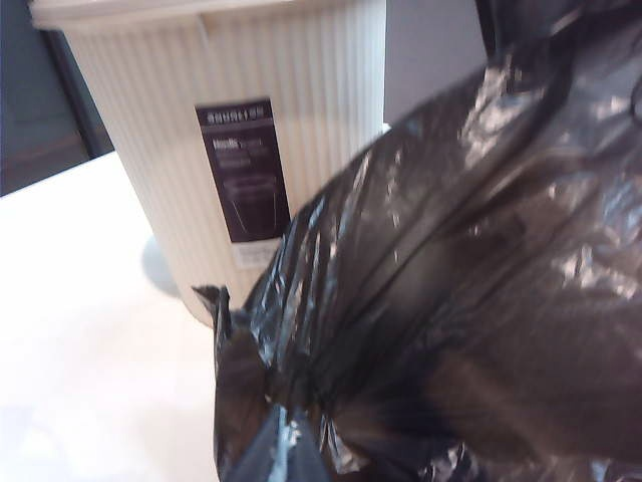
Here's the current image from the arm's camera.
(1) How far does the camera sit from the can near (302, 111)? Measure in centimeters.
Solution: about 27.4 centimeters
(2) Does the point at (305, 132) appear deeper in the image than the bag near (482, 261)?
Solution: yes
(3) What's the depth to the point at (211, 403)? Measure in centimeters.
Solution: about 32.2 centimeters
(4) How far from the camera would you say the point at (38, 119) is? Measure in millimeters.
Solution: about 2607 millimeters
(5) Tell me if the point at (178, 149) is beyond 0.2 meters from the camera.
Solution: yes
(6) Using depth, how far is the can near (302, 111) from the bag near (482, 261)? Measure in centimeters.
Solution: about 15.6 centimeters
